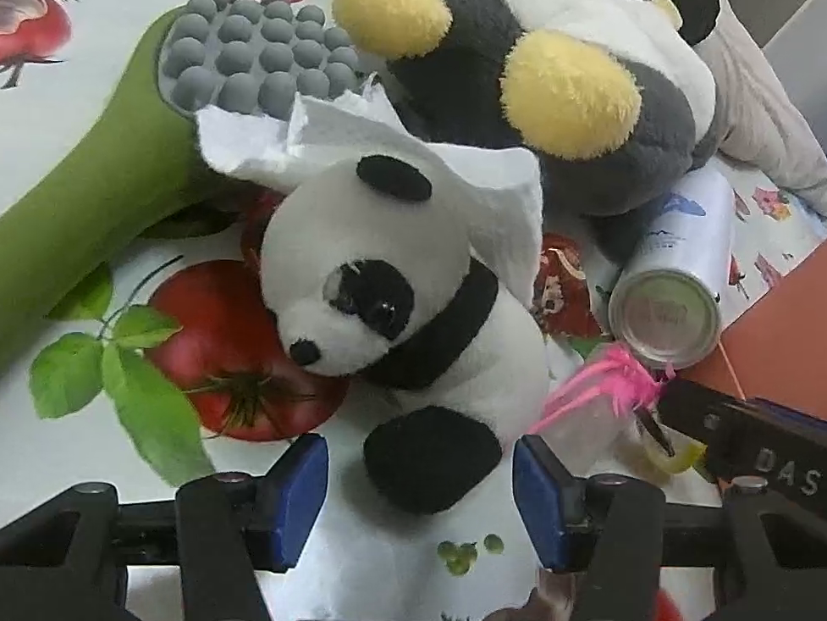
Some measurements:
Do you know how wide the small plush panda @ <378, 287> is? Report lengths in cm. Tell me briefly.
The small plush panda @ <378, 287> has a width of 5.6 cm.
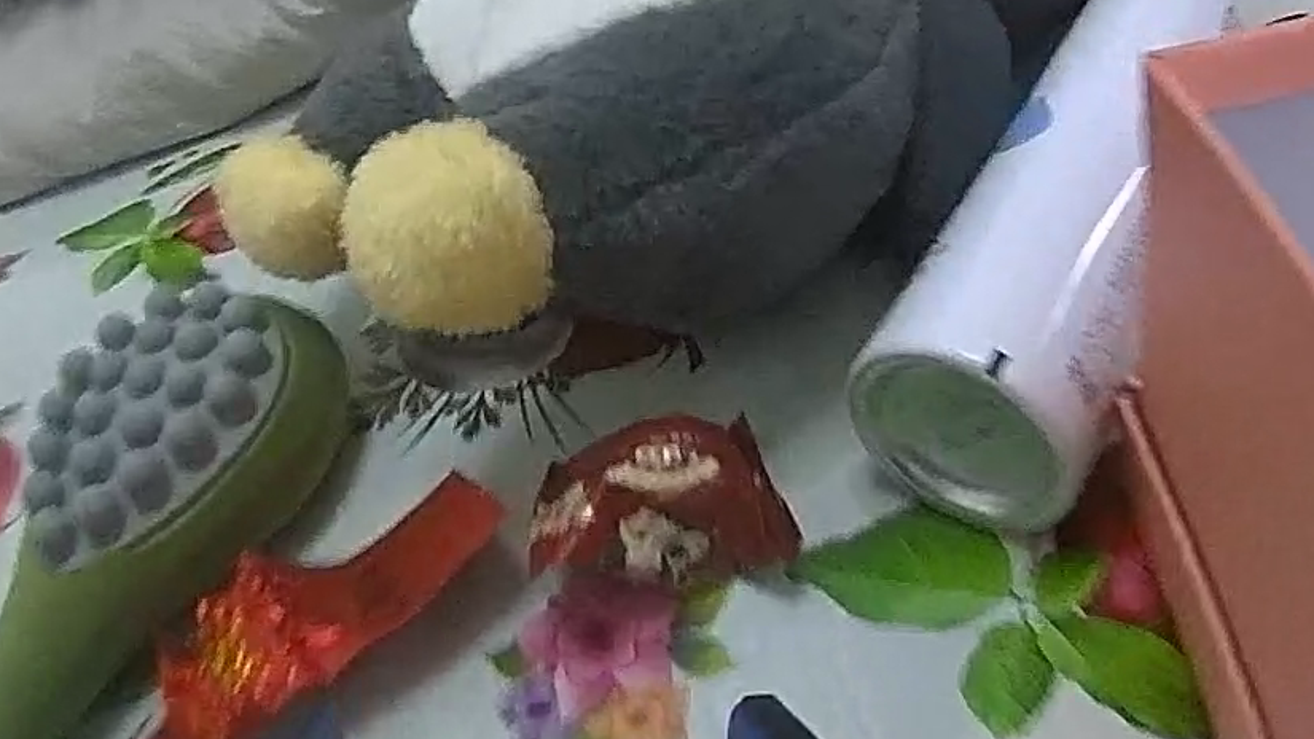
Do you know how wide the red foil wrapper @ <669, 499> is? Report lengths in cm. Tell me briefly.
The red foil wrapper @ <669, 499> has a width of 3.9 cm.
